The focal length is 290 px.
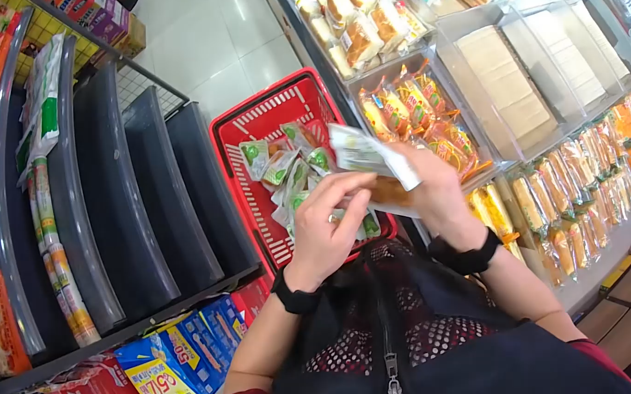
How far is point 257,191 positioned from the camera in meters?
0.79

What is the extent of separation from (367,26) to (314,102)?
1.223 feet

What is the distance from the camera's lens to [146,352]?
613 mm

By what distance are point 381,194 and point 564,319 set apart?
1.029ft

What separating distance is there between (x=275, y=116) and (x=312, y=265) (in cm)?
60.6

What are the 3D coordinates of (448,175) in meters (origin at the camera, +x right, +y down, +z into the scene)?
(0.147, -0.024, 0.293)

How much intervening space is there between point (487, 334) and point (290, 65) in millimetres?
1608

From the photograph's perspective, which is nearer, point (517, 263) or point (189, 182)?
point (517, 263)

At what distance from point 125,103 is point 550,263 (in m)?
1.68

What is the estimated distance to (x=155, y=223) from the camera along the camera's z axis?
46.25 inches

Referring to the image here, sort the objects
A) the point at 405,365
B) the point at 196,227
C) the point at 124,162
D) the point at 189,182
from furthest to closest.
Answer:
1. the point at 189,182
2. the point at 196,227
3. the point at 124,162
4. the point at 405,365

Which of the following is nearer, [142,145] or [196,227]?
[196,227]

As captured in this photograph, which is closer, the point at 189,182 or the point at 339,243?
the point at 339,243

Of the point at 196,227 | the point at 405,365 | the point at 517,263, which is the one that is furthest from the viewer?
the point at 196,227

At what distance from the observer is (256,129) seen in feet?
2.73

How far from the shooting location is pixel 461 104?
51.7 centimetres

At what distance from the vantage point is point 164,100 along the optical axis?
4.322ft

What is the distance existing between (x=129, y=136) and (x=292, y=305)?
4.412 feet

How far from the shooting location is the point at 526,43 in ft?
1.39

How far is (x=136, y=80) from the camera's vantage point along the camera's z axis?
1.07 metres

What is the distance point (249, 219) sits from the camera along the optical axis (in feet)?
2.31

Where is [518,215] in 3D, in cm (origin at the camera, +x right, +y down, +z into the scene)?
(43.3, 4.4, 49.8)

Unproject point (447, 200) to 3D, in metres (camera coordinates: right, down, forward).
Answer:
(0.145, 0.005, 0.289)
